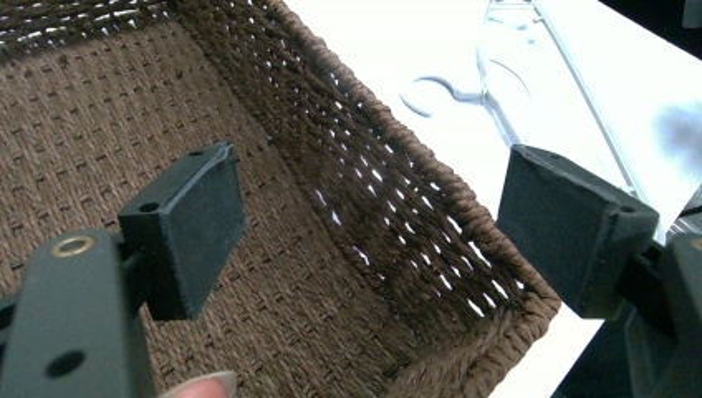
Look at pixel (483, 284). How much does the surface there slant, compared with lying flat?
90°.

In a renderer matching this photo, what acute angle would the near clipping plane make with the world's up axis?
57°.

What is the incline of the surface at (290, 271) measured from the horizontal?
1°.

